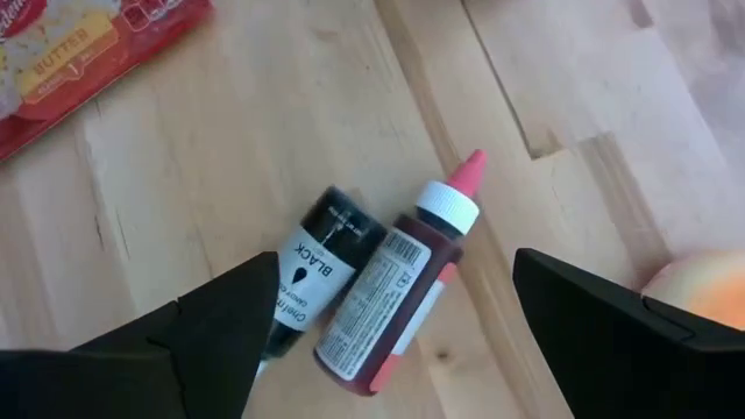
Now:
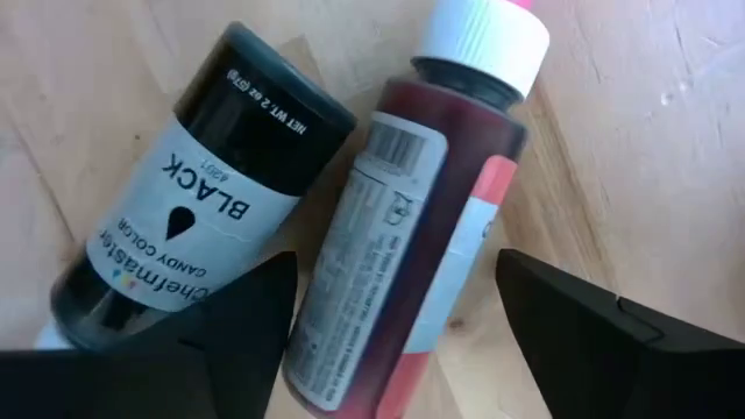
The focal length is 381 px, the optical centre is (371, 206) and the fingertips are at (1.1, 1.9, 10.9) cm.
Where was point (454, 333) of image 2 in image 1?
[441, 361]
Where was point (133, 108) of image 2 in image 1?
[261, 219]
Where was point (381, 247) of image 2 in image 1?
[392, 296]
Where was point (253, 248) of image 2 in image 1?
[331, 293]
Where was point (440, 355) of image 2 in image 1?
[431, 373]
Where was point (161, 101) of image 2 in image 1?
[276, 214]
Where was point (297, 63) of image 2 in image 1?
[354, 200]
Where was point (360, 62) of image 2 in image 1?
[385, 202]
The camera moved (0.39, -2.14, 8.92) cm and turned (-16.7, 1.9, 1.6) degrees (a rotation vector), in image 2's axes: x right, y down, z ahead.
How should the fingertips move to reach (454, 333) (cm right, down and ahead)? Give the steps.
Match in image 1: (441, 361)
Lens distortion: small
Corrected for the turn = (441, 361) rotated by (16.7, -1.9, -1.6) degrees = (426, 240)
Disparity in y = 240 − 333 = -93 px
Pixels from centre = 240 − 206 = 34 px
Depth = (focal length × move down − pixels from centre × move ahead) ÷ disparity = (381 × (-2.14) − 34 × 8.92) ÷ (-93) = (-815.34 − 303.28) ÷ (-93) = -1118.62 ÷ (-93) = 12.0 cm
Right of the camera = (x − centre x) × depth ÷ focal length = (454 − 371) × 12.0 ÷ 381 = 2.6 cm
Down from the camera = (y − centre y) × depth ÷ focal length = (333 − 206) × 12.0 ÷ 381 = 4.0 cm
From the fingertips = (right, down, depth) − fingertips = (2.6, 4.0, 12.0) − (1.1, 1.9, 10.9) = (1.5, 2.1, 1.1) cm
Between the fingers? no
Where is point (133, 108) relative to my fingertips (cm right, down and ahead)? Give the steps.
Match in image 1: (261, 219)
Lens distortion: small
Corrected for the turn = (261, 219) rotated by (16.7, -1.9, -1.6) degrees = (242, 109)
Disparity in x = 242 − 133 = 109 px
Pixels from centre = 242 − 371 = -129 px
Depth = (focal length × move right − pixels from centre × move ahead) ÷ disparity = (381 × 0.39 − (-129) × 8.92) ÷ 109 = (148.59 − (-1150.68)) ÷ 109 = 1299.27 ÷ 109 = 11.9 cm
Right of the camera = (x − centre x) × depth ÷ focal length = (133 − 371) × 11.9 ÷ 381 = -7.4 cm
Down from the camera = (y − centre y) × depth ÷ focal length = (108 − 206) × 11.9 ÷ 381 = -3.1 cm
From the fingertips = (right, down, depth) − fingertips = (-7.4, -3.1, 11.9) − (1.1, 1.9, 10.9) = (-8.5, -5.0, 1.0) cm
Between the fingers? no
